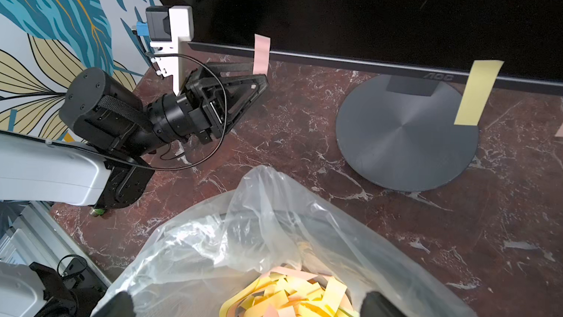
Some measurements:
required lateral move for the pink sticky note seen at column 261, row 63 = right
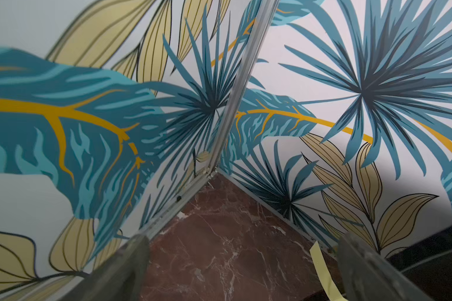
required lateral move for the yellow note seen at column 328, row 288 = right
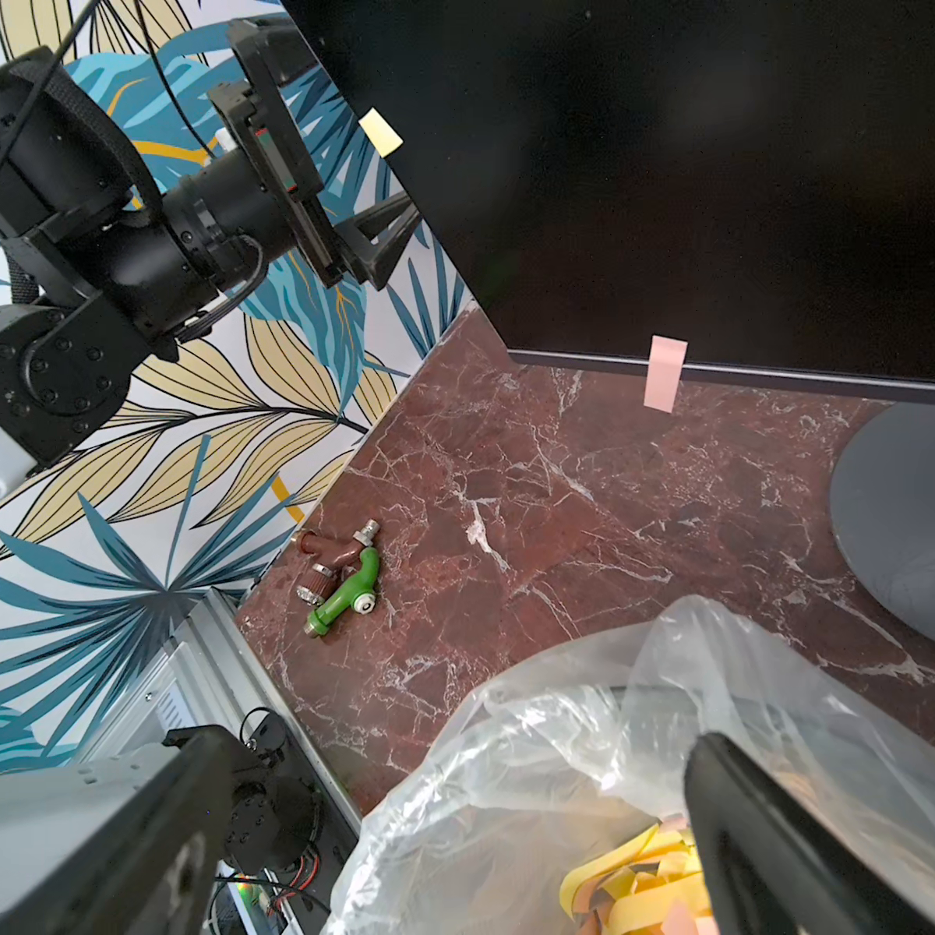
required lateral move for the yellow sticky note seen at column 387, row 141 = left
